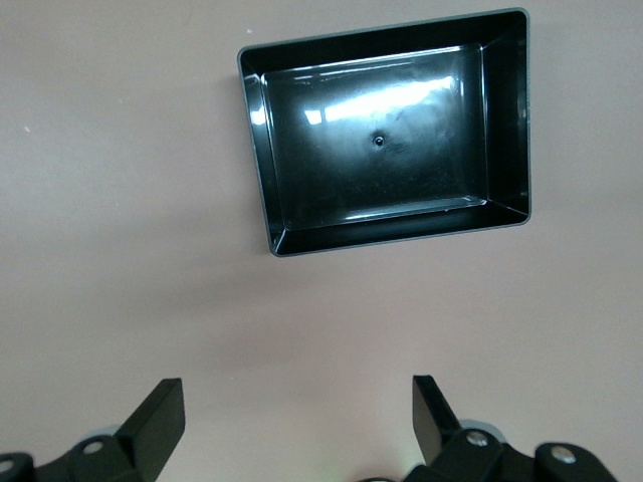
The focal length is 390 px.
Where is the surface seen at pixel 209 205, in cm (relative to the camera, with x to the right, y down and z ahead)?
(-16.6, -5.4, 56.3)

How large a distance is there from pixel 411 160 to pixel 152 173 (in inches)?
14.49

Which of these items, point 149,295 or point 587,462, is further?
point 149,295

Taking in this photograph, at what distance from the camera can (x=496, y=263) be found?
0.587m

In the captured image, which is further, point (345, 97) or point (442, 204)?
point (442, 204)

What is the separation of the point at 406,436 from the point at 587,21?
67.3 centimetres

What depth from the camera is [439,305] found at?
602mm

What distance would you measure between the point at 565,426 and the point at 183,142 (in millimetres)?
768

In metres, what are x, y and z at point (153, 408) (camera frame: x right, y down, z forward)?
(-0.055, 0.054, 0.125)

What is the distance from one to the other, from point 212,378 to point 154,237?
245 millimetres

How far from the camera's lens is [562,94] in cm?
53.0

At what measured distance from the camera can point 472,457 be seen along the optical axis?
0.096m

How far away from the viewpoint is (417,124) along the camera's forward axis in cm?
53.7

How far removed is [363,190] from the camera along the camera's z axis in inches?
22.01

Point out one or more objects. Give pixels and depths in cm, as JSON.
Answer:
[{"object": "box", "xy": [504, 121], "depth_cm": 49.9}]

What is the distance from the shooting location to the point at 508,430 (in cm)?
65.8

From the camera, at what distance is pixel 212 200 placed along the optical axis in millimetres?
561
